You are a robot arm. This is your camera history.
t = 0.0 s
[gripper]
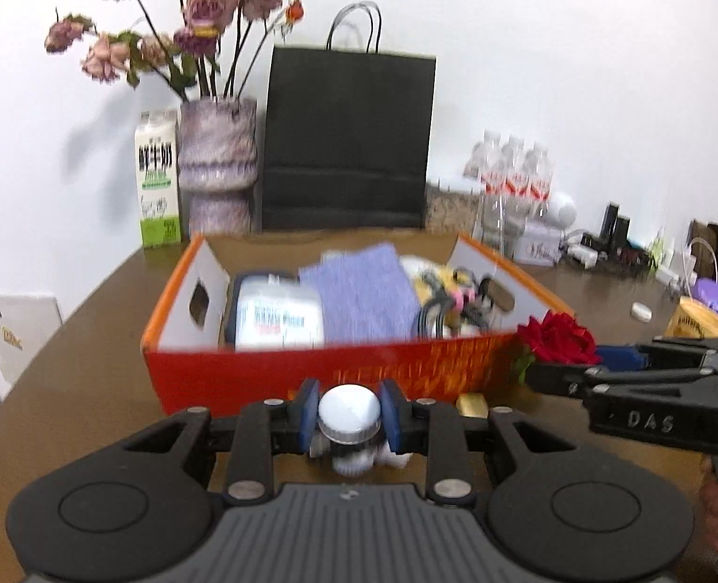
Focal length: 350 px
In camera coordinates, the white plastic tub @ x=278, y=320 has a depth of 24.3 cm.
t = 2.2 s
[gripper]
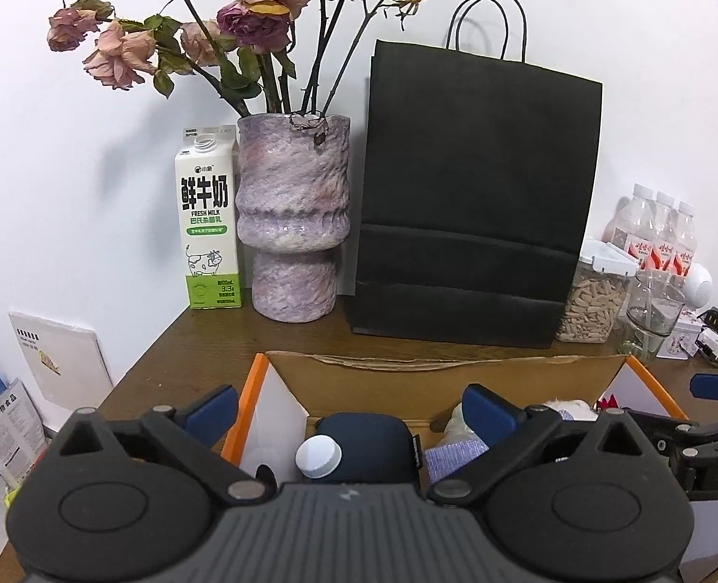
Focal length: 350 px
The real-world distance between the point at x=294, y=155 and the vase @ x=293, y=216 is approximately 6.4 cm.
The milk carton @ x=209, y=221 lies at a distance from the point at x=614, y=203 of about 57.8 cm.
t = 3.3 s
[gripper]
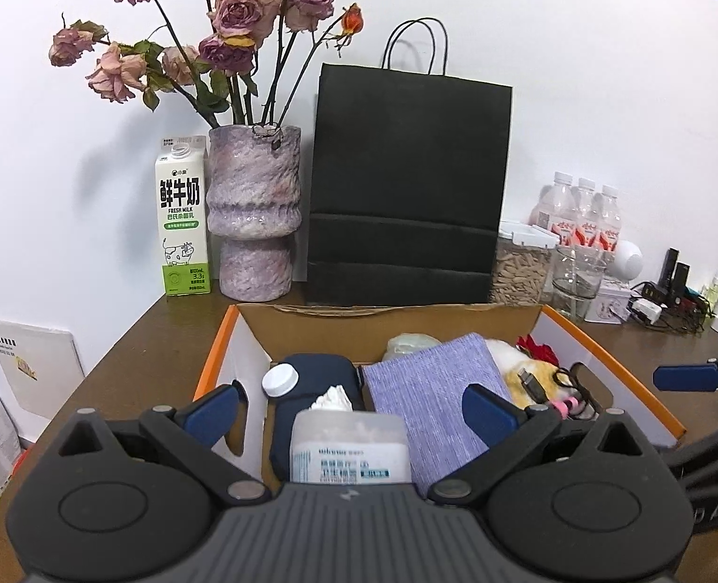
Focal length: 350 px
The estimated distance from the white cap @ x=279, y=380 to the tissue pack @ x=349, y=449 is 11.5 cm.
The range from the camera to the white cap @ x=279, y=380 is 26.9 cm.
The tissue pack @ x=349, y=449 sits 17.0 cm from the camera.
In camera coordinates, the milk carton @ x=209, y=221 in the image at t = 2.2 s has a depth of 39.3 cm.
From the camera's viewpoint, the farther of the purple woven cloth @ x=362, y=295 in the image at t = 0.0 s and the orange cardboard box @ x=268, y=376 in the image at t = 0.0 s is the purple woven cloth.
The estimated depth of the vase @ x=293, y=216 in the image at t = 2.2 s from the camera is 35.4 cm.
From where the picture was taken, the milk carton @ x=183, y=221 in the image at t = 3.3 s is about 44.8 cm away.
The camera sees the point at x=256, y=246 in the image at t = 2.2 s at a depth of 37.0 cm.
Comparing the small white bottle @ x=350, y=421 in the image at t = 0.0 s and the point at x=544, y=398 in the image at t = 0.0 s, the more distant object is the point at x=544, y=398 in the image at t = 0.0 s.
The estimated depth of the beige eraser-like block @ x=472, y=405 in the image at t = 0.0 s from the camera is 24.6 cm.
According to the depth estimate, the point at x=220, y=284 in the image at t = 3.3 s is 49.5 cm from the camera.
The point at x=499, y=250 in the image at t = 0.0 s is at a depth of 58.3 cm.
